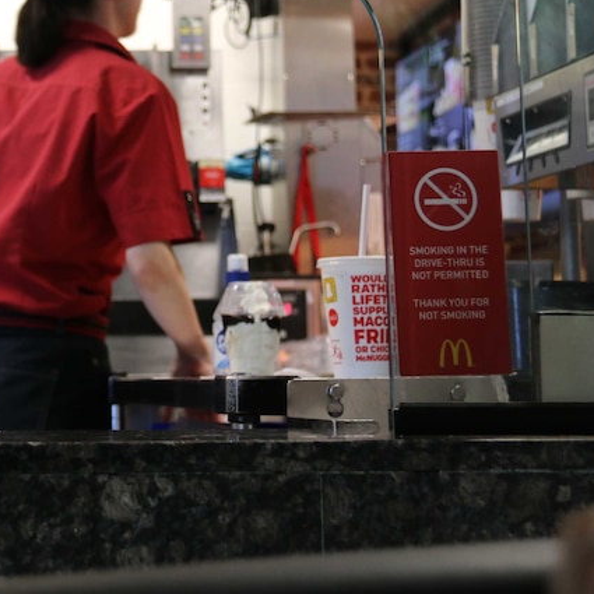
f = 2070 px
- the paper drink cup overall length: 0.5 feet.
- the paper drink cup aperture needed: 0.3 feet.
